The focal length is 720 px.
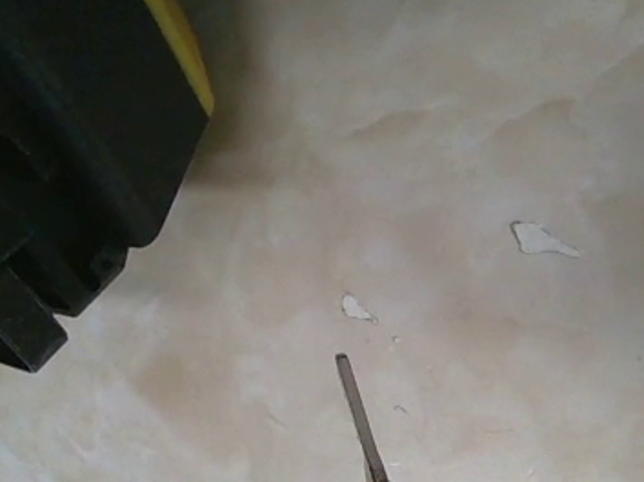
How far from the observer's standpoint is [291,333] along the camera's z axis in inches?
7.83

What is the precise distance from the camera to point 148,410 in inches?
9.29

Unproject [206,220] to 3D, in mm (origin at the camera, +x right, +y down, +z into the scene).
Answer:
(-34, -6, 219)

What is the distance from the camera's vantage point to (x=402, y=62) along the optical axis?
177 mm

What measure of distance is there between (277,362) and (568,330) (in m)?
0.085

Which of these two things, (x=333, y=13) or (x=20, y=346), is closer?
(x=20, y=346)

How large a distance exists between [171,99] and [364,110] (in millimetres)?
47

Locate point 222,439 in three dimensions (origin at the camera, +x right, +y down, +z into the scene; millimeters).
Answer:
(-29, 59, 215)

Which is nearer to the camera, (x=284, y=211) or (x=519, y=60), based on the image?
(x=519, y=60)

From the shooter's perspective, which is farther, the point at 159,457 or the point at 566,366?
the point at 159,457

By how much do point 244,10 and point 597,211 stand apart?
0.117 m

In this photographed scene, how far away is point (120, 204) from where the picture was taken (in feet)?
0.531

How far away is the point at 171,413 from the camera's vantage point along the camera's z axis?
9.01 inches

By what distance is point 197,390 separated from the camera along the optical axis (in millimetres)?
222

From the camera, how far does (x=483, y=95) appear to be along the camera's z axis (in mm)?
164

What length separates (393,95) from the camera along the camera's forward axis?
178mm

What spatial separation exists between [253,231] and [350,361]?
0.157 feet
